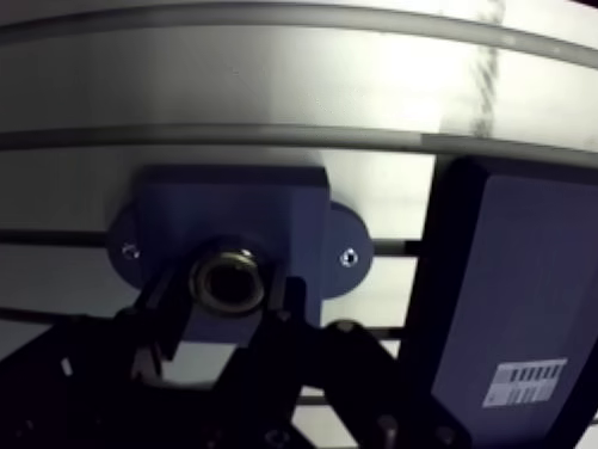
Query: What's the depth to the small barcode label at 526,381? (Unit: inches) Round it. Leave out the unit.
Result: 9
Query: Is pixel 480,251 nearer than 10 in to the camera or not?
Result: yep
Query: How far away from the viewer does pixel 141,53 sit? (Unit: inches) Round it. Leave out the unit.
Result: 7
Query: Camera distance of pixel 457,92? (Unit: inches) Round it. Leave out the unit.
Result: 7
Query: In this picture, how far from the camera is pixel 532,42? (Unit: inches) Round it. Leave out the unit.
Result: 7
